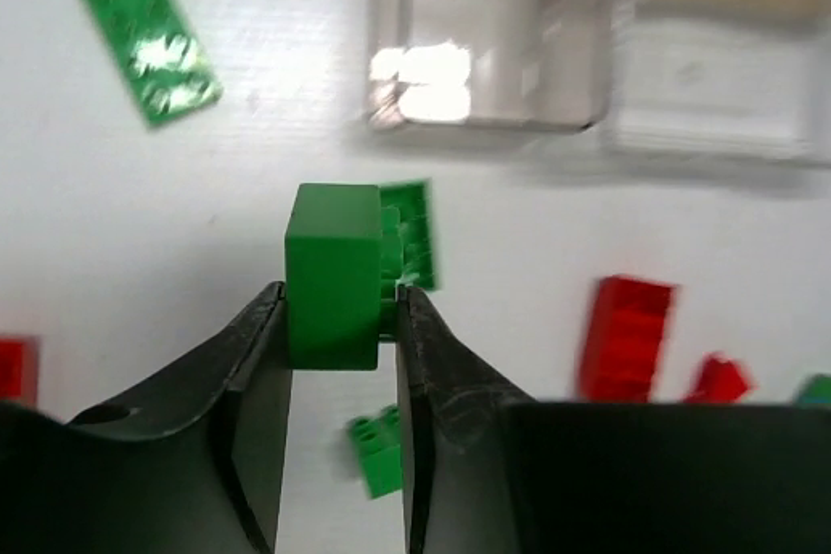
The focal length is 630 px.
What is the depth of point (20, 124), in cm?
25.0
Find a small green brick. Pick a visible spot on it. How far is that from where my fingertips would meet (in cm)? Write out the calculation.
Where the fingertips would meet: pixel (346, 300), depth ≈ 14.9 cm
Small green brick: pixel (375, 435), depth ≈ 27.0 cm
Forward = object depth - fingertip depth = 27.0 - 14.9 = 12.1 cm
Right of the fingertips ≈ 0.8 cm
Down from the fingertips ≈ 7.2 cm
Straight-line distance = √(forward² + right² + down²) = √(12.1² + 0.8² + 7.2²) = 14.1 cm
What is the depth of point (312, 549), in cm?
28.9
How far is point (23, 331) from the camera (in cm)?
25.7
